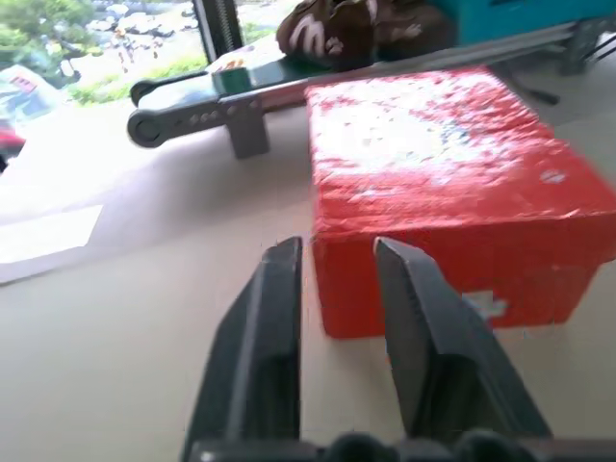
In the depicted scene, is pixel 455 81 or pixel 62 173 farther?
pixel 62 173

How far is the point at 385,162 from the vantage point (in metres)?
0.207

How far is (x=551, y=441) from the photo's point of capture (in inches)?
1.97

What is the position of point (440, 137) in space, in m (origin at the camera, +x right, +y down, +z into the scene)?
(0.079, -0.056, 0.221)

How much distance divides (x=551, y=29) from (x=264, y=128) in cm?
36.6

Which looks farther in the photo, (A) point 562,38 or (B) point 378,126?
(A) point 562,38

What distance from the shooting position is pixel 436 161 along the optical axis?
202mm

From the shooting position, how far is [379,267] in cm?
10.2

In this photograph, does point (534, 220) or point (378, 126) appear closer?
point (534, 220)

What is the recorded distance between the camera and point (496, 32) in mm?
429

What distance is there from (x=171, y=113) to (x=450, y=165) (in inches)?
11.33

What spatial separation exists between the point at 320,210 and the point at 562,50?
482 millimetres

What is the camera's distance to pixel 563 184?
0.178 meters

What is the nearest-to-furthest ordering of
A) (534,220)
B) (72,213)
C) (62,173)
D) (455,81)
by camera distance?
1. (534,220)
2. (455,81)
3. (72,213)
4. (62,173)

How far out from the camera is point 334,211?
17.8cm

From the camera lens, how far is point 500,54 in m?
0.448

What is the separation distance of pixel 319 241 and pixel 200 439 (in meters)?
0.122

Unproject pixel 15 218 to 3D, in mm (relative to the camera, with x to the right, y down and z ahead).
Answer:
(-314, -15, 404)

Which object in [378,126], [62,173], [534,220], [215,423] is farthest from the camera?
[62,173]

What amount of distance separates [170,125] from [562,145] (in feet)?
1.099

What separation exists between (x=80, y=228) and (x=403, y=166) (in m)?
0.325

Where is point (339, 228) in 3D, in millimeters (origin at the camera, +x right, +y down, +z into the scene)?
(15, -1, 168)

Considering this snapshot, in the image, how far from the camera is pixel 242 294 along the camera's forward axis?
74 mm
